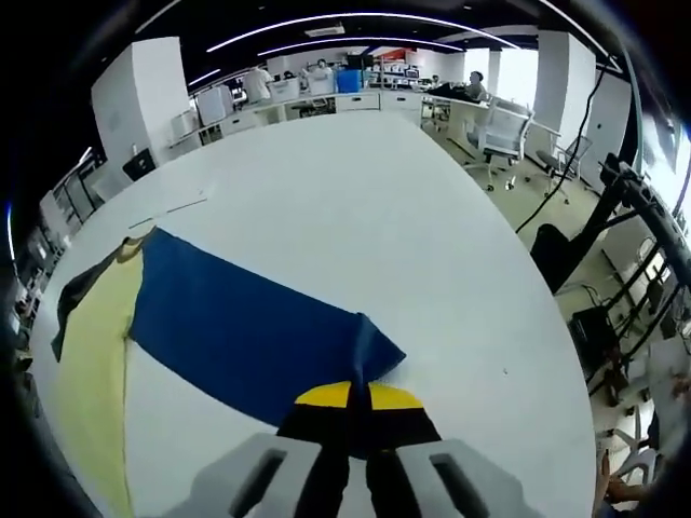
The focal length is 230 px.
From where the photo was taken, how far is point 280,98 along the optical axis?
1.51 meters

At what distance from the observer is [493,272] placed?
7.71 inches

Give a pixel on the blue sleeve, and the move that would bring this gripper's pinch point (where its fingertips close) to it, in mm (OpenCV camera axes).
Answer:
(243, 329), offset (-106, -11, 42)

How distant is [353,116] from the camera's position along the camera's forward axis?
0.67 meters

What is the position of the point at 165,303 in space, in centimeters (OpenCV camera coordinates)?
(-21.2, 3.0, 18.5)

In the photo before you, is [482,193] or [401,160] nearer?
[482,193]

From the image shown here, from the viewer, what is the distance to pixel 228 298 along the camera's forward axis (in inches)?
7.49

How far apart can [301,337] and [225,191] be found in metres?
0.34

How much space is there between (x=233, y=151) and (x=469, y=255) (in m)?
0.68

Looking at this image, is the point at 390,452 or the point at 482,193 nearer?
the point at 390,452

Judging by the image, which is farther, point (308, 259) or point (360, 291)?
point (308, 259)

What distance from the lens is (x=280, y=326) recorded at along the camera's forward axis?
0.562 feet

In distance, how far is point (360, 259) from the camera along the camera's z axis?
0.704 ft

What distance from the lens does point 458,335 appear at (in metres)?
0.16

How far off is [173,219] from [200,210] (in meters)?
0.07

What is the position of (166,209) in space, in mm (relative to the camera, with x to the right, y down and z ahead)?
(-410, -145, 348)

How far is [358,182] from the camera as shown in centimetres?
31.5

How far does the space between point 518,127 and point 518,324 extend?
7.234ft
